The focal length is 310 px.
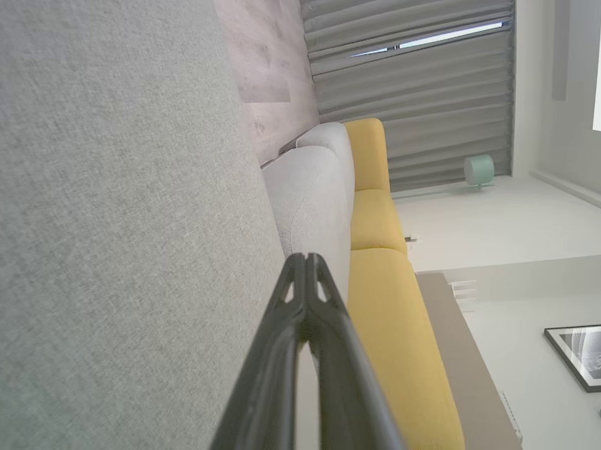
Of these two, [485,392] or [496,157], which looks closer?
[485,392]

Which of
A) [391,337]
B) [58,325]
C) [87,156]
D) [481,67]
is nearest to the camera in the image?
[58,325]

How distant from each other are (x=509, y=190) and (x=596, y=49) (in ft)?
4.115

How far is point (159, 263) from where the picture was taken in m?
0.169

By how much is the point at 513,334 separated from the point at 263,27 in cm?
221.9

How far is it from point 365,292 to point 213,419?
3.975ft

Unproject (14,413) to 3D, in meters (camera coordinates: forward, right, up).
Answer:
(0.093, -0.094, -0.062)

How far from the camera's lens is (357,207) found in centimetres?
235.0

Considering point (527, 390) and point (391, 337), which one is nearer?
point (391, 337)

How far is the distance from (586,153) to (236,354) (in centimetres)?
341.0

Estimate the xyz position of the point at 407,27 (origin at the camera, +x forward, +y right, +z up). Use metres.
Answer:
(3.022, 1.045, 1.946)

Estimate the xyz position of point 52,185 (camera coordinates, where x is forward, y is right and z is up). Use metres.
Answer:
(0.119, -0.097, 0.016)

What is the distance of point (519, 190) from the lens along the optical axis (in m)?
2.916

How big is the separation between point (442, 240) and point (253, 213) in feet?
7.458

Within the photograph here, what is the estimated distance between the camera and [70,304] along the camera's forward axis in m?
0.118

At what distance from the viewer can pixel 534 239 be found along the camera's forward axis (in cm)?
202.1

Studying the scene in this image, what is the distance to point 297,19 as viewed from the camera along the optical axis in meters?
2.876

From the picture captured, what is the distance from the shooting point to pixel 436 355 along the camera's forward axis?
3.297ft

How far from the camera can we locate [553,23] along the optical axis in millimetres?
2732

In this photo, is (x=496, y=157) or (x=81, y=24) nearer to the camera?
(x=81, y=24)

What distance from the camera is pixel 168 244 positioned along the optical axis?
0.177 metres

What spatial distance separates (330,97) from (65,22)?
351.7 centimetres

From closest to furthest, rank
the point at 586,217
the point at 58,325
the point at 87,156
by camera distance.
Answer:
the point at 58,325
the point at 87,156
the point at 586,217
